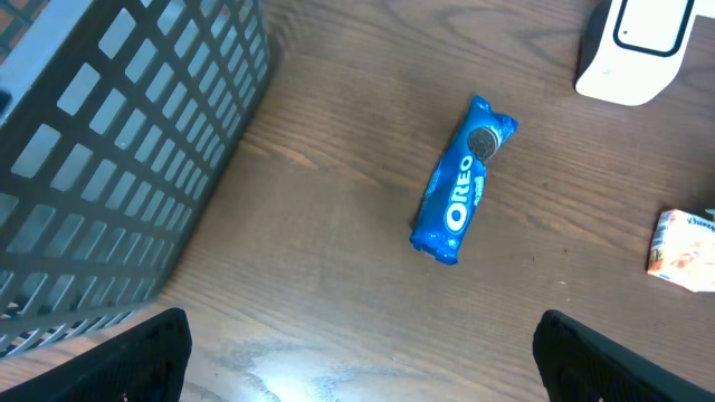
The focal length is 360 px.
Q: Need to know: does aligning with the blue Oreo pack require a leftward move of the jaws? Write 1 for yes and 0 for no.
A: 0
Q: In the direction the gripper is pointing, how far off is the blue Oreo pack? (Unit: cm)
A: 27.8 centimetres
